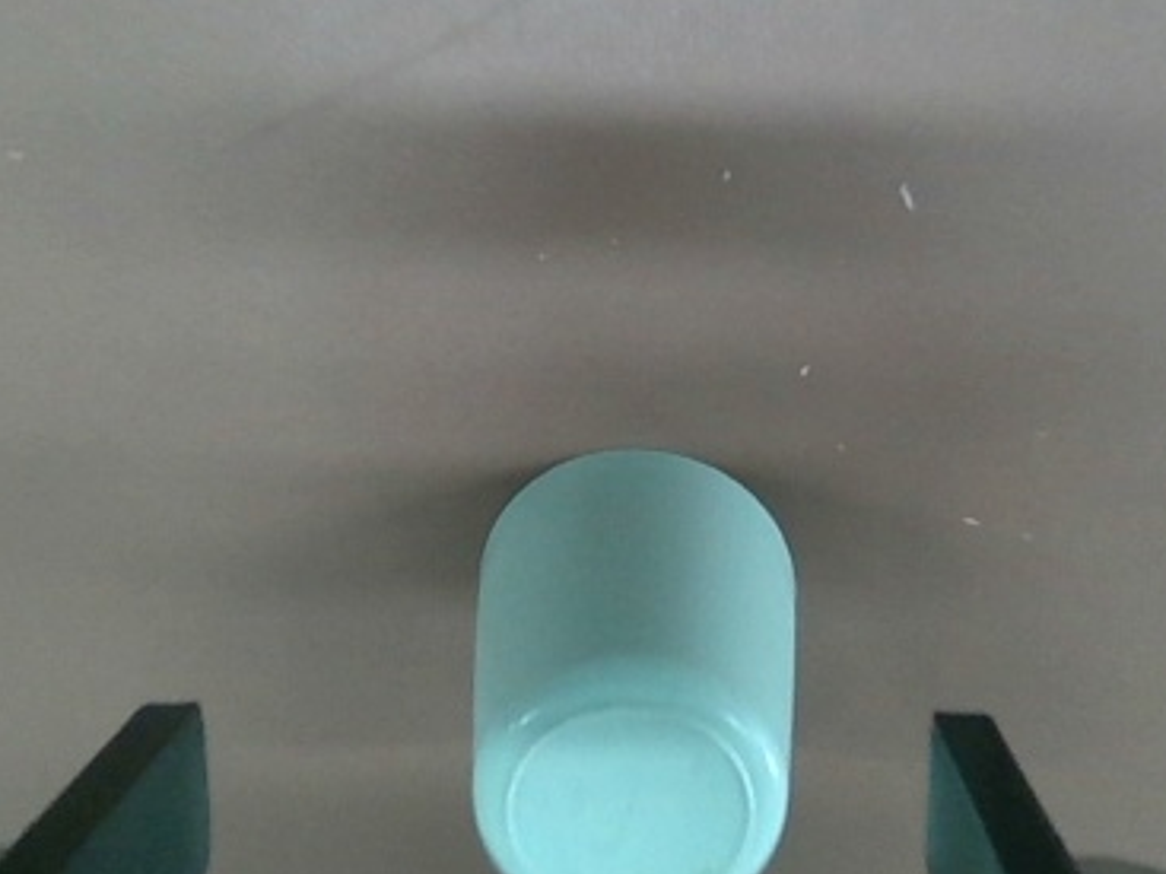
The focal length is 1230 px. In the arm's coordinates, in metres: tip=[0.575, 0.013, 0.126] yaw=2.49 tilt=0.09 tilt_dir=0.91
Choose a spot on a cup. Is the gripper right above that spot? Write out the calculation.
Cup: pixel (633, 672)
Spot straight below the gripper: (610, 440)
Offset right in the picture ≈ 0.006 m
Offset up in the picture ≈ -0.016 m
Picture right, in the arm's axes = (cos(yaw), sin(yaw)) = (cos(2.49), sin(2.49)) = (-0.795, 0.606)
Picture up, in the arm's axes = (-sin(yaw), cos(yaw)) = (-0.606, -0.795)
Move = offset right * picture right + offset up * picture up = 0.006 * (-0.795, 0.606) + (-0.016) * (-0.606, -0.795) = (0.005, 0.016) m
Goal = tip + move = (0.575, 0.013) + (0.005, 0.016) = (0.580, 0.029) m
Length of the move = sqrt(0.005^2 + 0.016^2) = 0.017 m
Lined up (within 0.02 m)? 0.017 < 0.02, so yes
